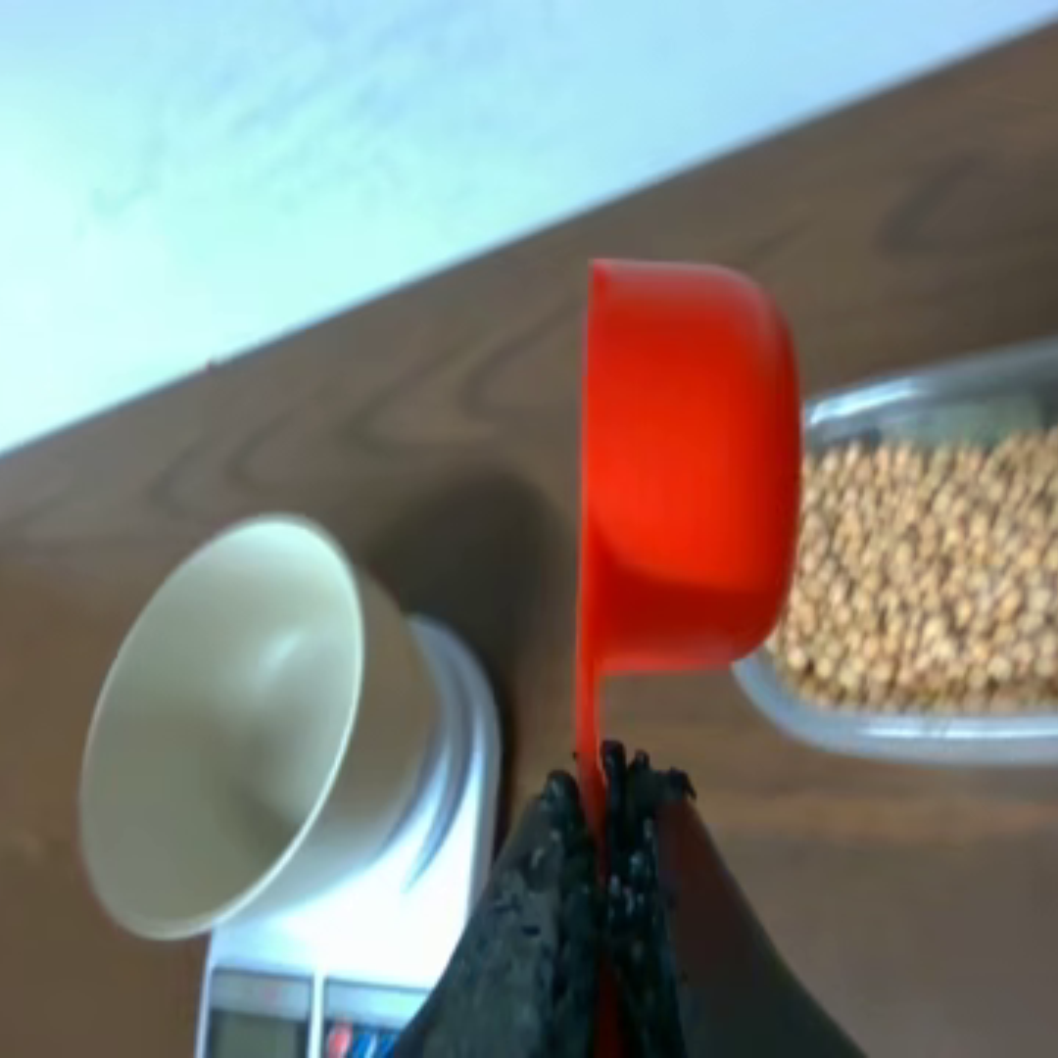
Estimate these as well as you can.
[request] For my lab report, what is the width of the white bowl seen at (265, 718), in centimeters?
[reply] ~16.5 cm
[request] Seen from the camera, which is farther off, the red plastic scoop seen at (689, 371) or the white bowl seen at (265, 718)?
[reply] the white bowl
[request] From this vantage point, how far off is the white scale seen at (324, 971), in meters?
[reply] ~0.403 m
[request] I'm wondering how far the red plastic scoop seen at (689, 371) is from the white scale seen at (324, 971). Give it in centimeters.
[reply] ~38.6 cm
